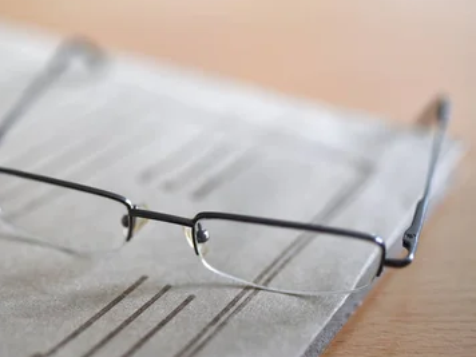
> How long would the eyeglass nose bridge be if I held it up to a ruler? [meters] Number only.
0.023
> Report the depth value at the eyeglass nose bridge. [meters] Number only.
0.333
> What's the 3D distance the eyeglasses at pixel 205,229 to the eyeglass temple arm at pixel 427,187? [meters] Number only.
0.078
